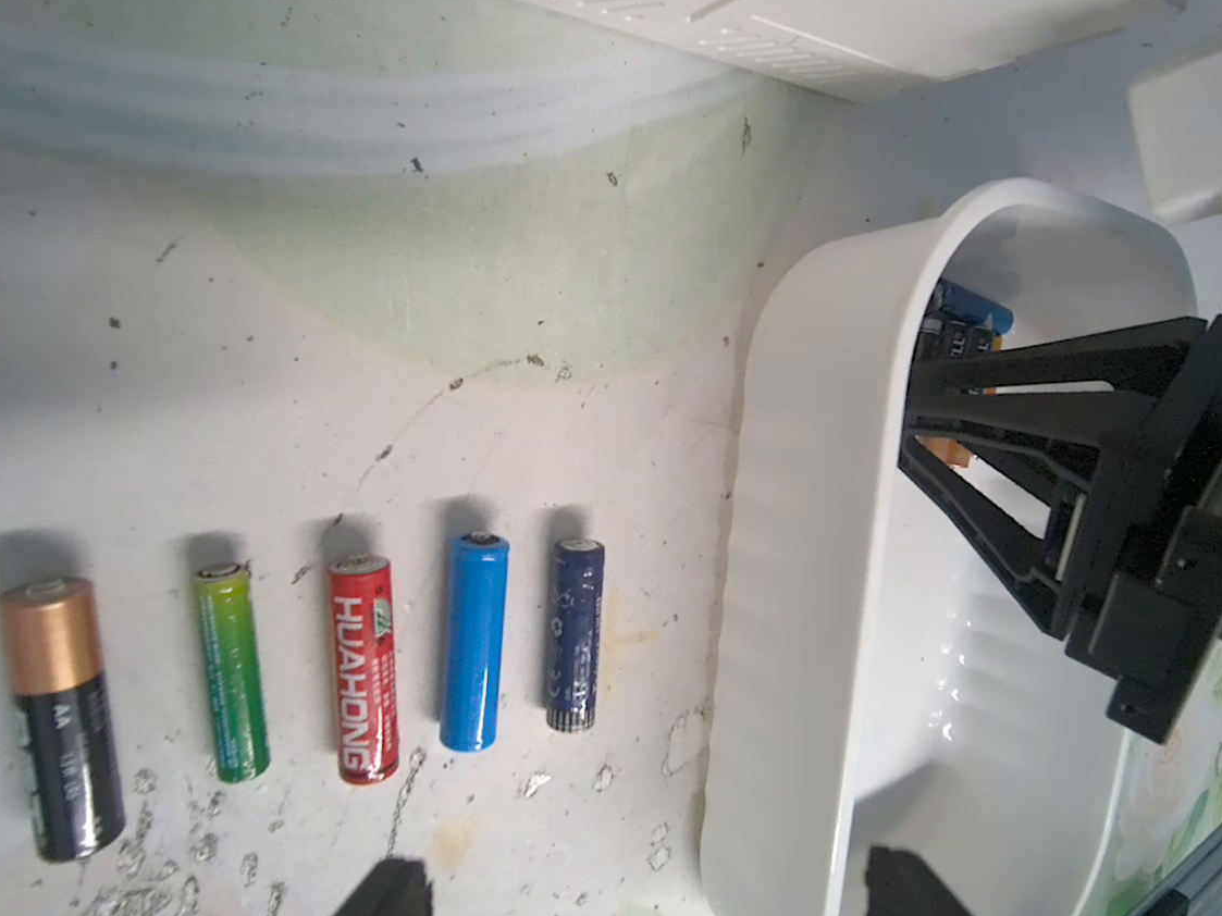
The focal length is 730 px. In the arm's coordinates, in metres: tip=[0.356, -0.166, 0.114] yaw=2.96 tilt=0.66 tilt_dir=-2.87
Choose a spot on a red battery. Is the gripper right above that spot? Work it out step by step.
Red battery: at (359, 579)
Spot straight below the gripper: (408, 595)
Offset right in the picture: about -0.013 m
Offset up in the picture: about 0.011 m
Picture right, in the arm's axes = (cos(yaw), sin(yaw)) = (cos(2.96), sin(2.96)) = (-0.984, 0.181)
Picture up, in the arm's axes = (-sin(yaw), cos(yaw)) = (-0.181, -0.984)
Move = offset right * picture right + offset up * picture up = -0.013 * (-0.984, 0.181) + 0.011 * (-0.181, -0.984) = (0.011, -0.013) m
Goal = tip + move = (0.356, -0.166) + (0.011, -0.013) = (0.367, -0.179) m
Distance to move = sqrt(0.011^2 + (-0.013)^2) = 0.017 m
Lined up (within 0.02 m)? 0.017 < 0.02, so yes
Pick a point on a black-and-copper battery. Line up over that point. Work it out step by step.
Black-and-copper battery: at (48, 610)
Spot straight below the gripper: (408, 595)
Offset right in the picture: about -0.065 m
Offset up in the picture: about 0.018 m, ignoring height (the point only appears below the landing spot because of the viewpoint)
Picture right, in the arm's axes = (cos(yaw), sin(yaw)) = (cos(2.96), sin(2.96)) = (-0.984, 0.181)
Picture up, in the arm's axes = (-sin(yaw), cos(yaw)) = (-0.181, -0.984)
Move = offset right * picture right + offset up * picture up = -0.065 * (-0.984, 0.181) + 0.018 * (-0.181, -0.984) = (0.061, -0.029) m
Goal = tip + move = (0.356, -0.166) + (0.061, -0.029) = (0.417, -0.195) m
Distance to move = sqrt(0.061^2 + (-0.029)^2) = 0.068 m
Lined up to begin with (within 0.02 m)? 0.068 >= 0.02, so no
